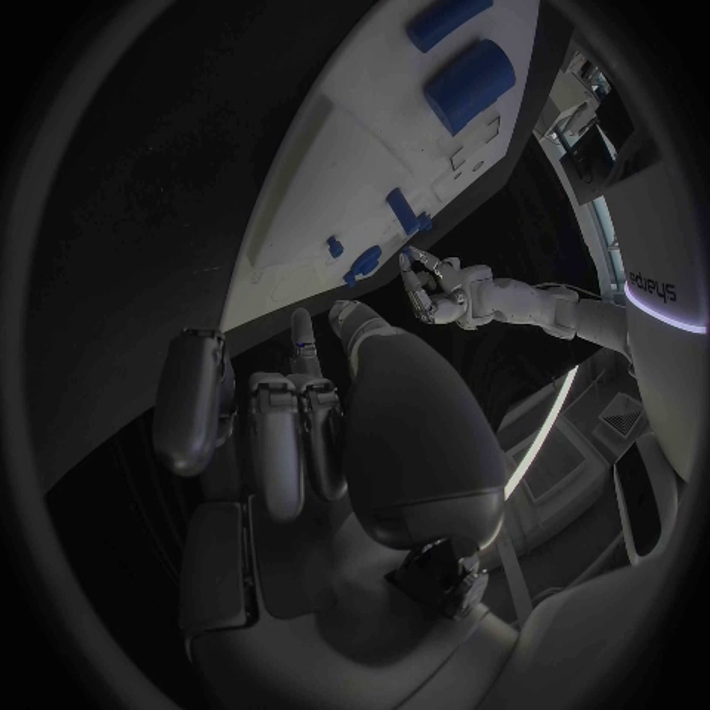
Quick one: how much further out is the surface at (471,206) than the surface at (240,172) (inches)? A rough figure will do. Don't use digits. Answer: sixteen inches
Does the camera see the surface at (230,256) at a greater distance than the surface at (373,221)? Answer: no
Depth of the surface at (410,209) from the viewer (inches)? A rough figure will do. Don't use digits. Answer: seven inches
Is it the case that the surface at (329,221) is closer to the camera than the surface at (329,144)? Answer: no
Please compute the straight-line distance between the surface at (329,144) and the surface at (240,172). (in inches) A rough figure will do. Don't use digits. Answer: two inches
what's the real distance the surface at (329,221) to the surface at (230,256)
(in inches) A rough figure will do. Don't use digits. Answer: three inches
